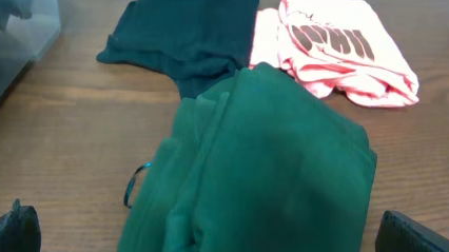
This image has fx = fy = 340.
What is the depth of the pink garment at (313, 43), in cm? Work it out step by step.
Physical size ~ 15.6 cm
Edge pixels: (255, 31), (405, 62)
Size in pixels = sqrt((405 - 255)**2 + (62 - 31)**2) = 153 px
Depth = focal length * physical size / size in pixels = 340 * 15.6 / 153 = 34.7 cm
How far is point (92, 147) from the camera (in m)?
0.281
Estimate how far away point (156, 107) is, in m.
0.316
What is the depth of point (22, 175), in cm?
25.9
